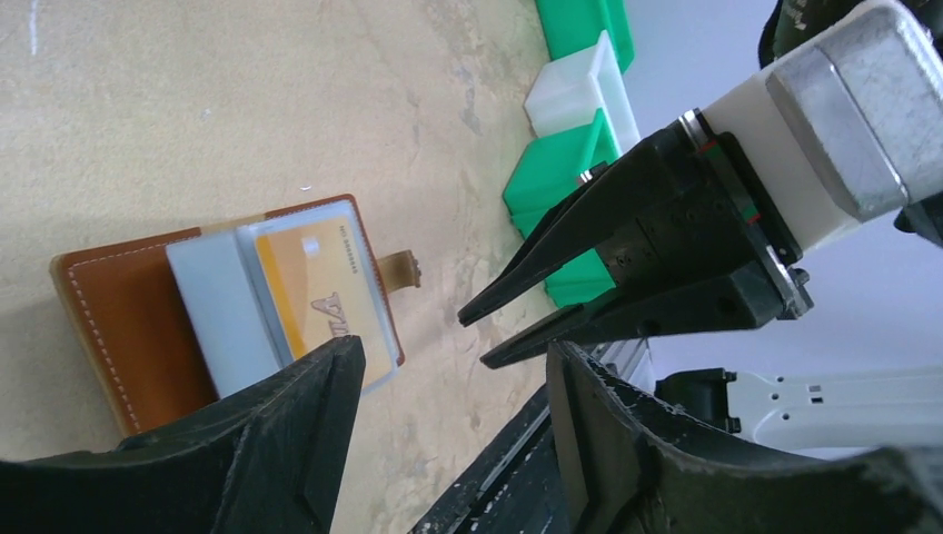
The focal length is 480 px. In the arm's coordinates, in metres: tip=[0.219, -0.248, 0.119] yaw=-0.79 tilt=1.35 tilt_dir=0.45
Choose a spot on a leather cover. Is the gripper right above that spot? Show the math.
Leather cover: pixel (116, 284)
Where the gripper would land: (245, 372)
Error right in the picture ≈ -0.064 m
Error up in the picture ≈ 0.017 m
Picture right, in the arm's axes = (cos(yaw), sin(yaw)) = (cos(-0.79), sin(-0.79)) = (0.704, -0.710)
Picture up, in the arm's axes = (-sin(yaw), cos(yaw)) = (0.710, 0.704)
Move = error right × picture right + error up × picture up = -0.064 × (0.704, -0.710) + 0.017 × (0.710, 0.704) = (-0.033, 0.057) m
Goal = tip + move = (0.219, -0.248) + (-0.033, 0.057) = (0.186, -0.191) m
Distance to move = √((-0.033)² + 0.057²) = 0.066 m
Lined up (within 0.02 m)? 0.066 ≥ 0.02, so no
